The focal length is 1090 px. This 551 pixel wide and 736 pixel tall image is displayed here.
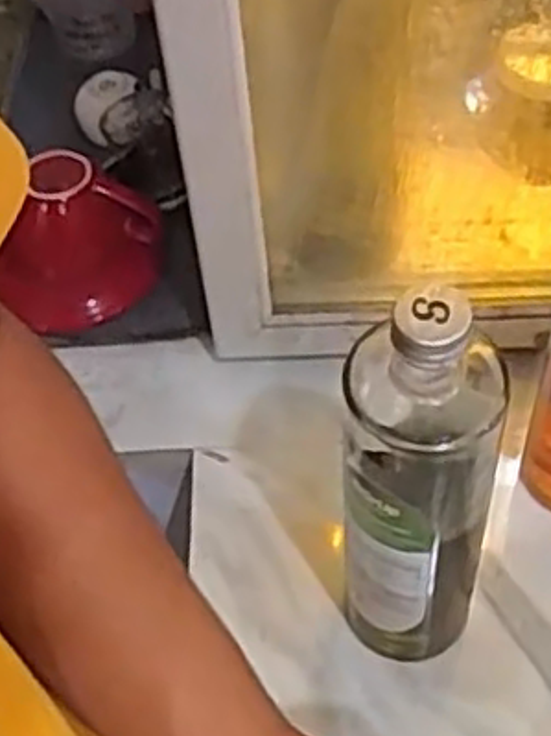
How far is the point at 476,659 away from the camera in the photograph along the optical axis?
2.065 feet

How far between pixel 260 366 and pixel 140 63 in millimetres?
347

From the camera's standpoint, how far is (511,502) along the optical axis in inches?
26.45

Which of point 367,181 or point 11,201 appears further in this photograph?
point 367,181

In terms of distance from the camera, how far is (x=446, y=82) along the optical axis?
783 mm

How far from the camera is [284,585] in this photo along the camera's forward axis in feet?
2.177

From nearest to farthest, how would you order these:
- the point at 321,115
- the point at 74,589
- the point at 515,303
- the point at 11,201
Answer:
the point at 11,201 < the point at 74,589 < the point at 321,115 < the point at 515,303

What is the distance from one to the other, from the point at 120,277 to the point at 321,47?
26.8 cm

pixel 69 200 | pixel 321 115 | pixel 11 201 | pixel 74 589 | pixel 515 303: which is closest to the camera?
pixel 11 201

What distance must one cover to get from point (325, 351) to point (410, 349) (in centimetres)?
30.3

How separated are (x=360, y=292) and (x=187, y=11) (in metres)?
0.225

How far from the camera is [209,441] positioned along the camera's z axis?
28.28 inches

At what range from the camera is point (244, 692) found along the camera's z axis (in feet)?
1.263

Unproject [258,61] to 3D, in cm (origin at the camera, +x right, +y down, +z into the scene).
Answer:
(-0.9, -17.3, 60.5)

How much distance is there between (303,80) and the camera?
1.990 feet

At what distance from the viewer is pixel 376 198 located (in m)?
0.643

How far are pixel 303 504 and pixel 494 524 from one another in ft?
0.390

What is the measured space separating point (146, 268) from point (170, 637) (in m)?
0.431

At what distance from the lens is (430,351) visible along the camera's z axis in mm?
420

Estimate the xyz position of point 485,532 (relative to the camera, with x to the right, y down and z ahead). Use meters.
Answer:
(0.126, 0.098, 0.652)

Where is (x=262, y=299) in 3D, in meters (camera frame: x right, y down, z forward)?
(-0.008, -0.044, 0.691)

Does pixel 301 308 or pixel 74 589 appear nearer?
pixel 74 589
